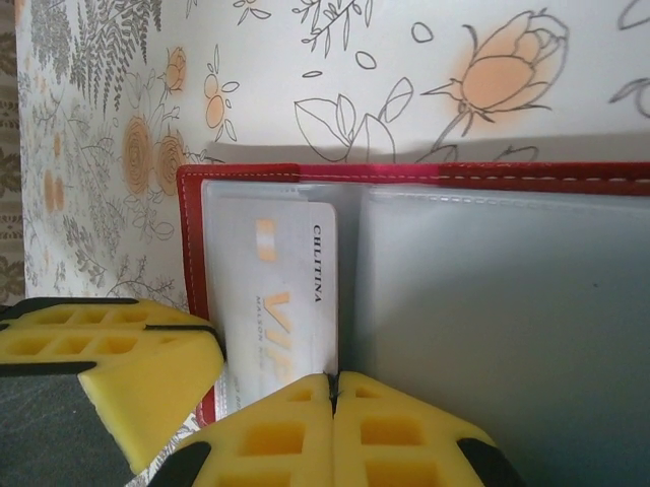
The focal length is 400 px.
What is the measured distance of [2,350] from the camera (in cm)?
10.9

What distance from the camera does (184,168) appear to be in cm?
14.1

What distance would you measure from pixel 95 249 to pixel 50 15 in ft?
0.66

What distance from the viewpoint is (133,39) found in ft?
0.65

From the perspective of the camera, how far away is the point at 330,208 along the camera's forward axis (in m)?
0.09

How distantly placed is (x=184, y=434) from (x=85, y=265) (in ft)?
0.54

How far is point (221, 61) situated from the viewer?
14.1 cm

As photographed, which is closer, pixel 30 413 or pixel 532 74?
pixel 532 74

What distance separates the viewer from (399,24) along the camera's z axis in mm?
88

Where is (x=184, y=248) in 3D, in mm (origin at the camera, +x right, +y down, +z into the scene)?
(-53, 2, 147)

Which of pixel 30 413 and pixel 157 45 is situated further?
pixel 157 45

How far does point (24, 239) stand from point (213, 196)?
461 mm

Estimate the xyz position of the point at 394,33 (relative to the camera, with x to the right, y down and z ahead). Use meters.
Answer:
(0.015, -0.048, 0.090)

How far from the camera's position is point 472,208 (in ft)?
0.24

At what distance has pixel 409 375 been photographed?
88mm

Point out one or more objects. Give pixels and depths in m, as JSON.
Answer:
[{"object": "card", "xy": [275, 294], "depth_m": 0.108}, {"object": "sleeve page", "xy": [498, 325], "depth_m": 0.072}]

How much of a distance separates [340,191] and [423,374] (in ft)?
0.15

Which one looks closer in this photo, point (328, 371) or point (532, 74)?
point (532, 74)
